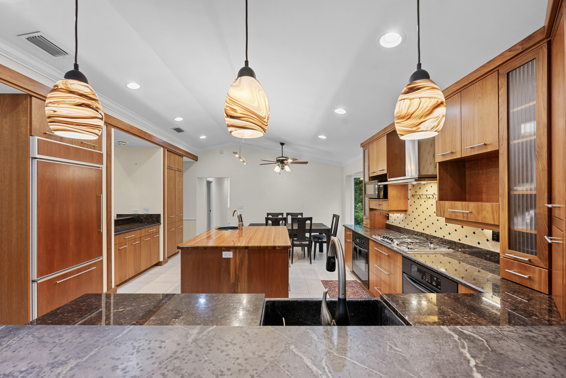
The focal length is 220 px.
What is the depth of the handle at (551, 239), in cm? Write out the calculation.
Edge pixels: (545, 238), (562, 241)
Actual size ≈ 9.3 cm
Size in pixels = √((562 - 545)² + (241 - 238)²) = 17 px
Depth = focal length × actual size / size in pixels = 220 × 9.3 / 17 = 120.4 cm
